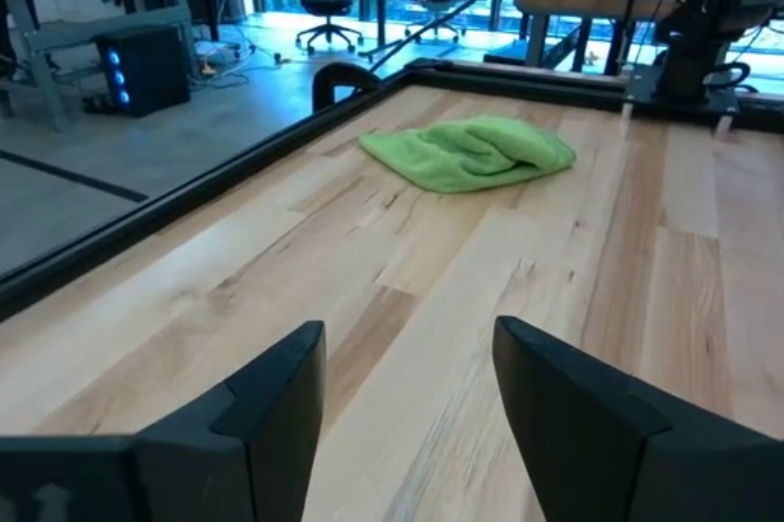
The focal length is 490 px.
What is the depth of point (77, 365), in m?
0.281
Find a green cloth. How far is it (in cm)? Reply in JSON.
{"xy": [483, 152], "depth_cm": 44.3}
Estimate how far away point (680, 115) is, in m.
0.600
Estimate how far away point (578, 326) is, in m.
0.304
